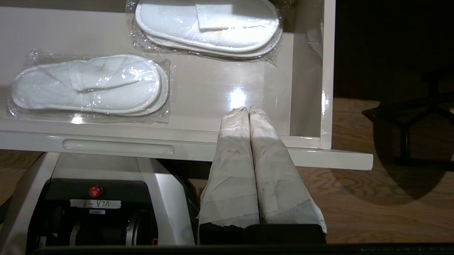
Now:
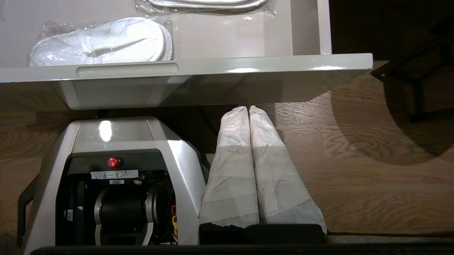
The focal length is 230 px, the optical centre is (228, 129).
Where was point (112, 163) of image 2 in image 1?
[94, 192]
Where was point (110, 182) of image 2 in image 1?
[90, 211]
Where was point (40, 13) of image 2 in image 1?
[30, 37]
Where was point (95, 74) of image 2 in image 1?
[84, 149]
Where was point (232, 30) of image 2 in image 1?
[232, 78]
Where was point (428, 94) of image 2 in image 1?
[414, 138]
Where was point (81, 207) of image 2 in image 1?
[55, 234]
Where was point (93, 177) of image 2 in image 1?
[72, 204]
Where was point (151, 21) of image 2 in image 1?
[149, 62]
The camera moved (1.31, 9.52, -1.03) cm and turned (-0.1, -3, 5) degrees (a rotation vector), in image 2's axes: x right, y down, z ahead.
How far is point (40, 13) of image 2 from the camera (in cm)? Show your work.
Same point in image 1: (30, 37)
Lens distortion: small
With the camera's turn undone = (30, 37) rotated by (0.1, 3, -5) degrees = (43, 57)
Shift in y = 57 - 13 = 44 px
Pixels from centre = 57 - 129 = -72 px
Depth = (focal length × move down - pixels from centre × move ahead) / shift = (230 × 9.52 - (-72) × (-1.03)) / 44 = (2189.6 - 74.16) / 44 = 2115.44 / 44 = 48.1 cm
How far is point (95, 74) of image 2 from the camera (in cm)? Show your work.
Same point in image 1: (84, 149)
Lens distortion: small
With the camera's turn undone = (84, 149) rotated by (0.1, 3, -5) degrees = (102, 160)
Shift in y = 160 - 74 = 86 px
Pixels from centre = 160 - 129 = 31 px
Depth = (focal length × move down - pixels from centre × move ahead) / shift = (230 × 9.52 - 31 × (-1.03)) / 86 = (2189.6 - (-31.93)) / 86 = 2221.53 / 86 = 25.8 cm
